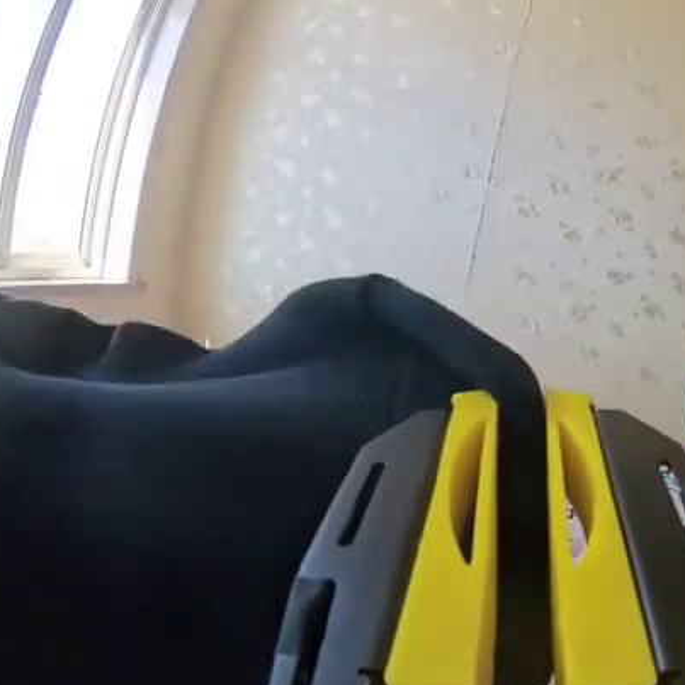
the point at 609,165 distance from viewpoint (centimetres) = 142.3
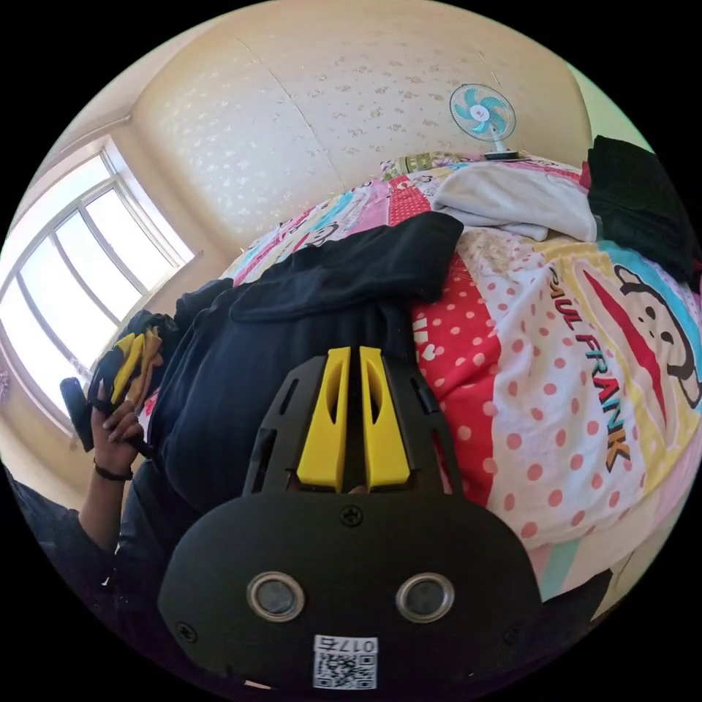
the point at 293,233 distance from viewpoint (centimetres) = 81.3
